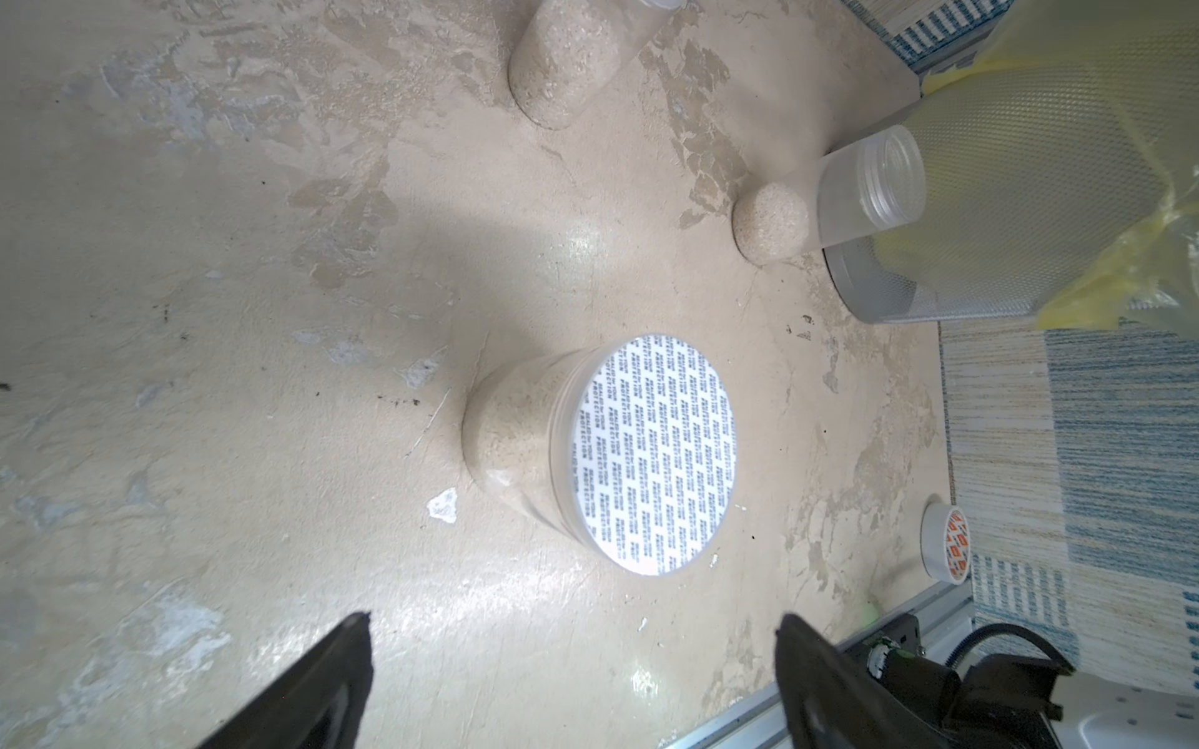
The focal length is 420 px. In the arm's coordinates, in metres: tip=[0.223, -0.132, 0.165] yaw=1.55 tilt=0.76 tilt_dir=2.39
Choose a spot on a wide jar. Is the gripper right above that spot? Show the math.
Wide jar: pixel (513, 454)
Where the gripper would land: (428, 484)
Offset right in the picture ~ 0.019 m
Offset up in the picture ~ 0.021 m
Picture right, in the arm's axes = (cos(yaw), sin(yaw)) = (cos(1.55), sin(1.55)) = (0.021, 1.000)
Picture up, in the arm's axes = (-sin(yaw), cos(yaw)) = (-1.000, 0.021)
Move = offset right * picture right + offset up * picture up = 0.019 * (0.021, 1.000) + 0.021 * (-1.000, 0.021) = (-0.021, 0.019) m
Target = tip + move = (0.223, -0.132) + (-0.021, 0.019) = (0.202, -0.113) m
Length of the move = sqrt((-0.021)**2 + 0.019**2) = 0.028 m
Lined up (within 0.02 m)? 0.028 >= 0.02, so no
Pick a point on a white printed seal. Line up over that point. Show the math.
White printed seal: pixel (654, 454)
Where the gripper would land: (428, 484)
Offset right in the picture ~ 0.052 m
Offset up in the picture ~ 0.024 m
Picture right, in the arm's axes = (cos(yaw), sin(yaw)) = (cos(1.55), sin(1.55)) = (0.021, 1.000)
Picture up, in the arm's axes = (-sin(yaw), cos(yaw)) = (-1.000, 0.021)
Move = offset right * picture right + offset up * picture up = 0.052 * (0.021, 1.000) + 0.024 * (-1.000, 0.021) = (-0.023, 0.053) m
Target = tip + move = (0.223, -0.132) + (-0.023, 0.053) = (0.200, -0.079) m
Length of the move = sqrt((-0.023)**2 + 0.053**2) = 0.058 m
Lined up to begin with (within 0.02 m)? 0.058 >= 0.02, so no
